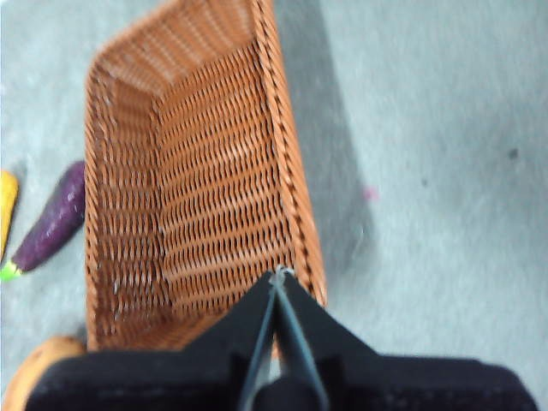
- Suppose the picture is rotated 270 degrees counterclockwise. Is the purple eggplant then in the top or bottom half?
- Top
- Would turning the camera left swing it away from or toward the purple eggplant?
- Toward
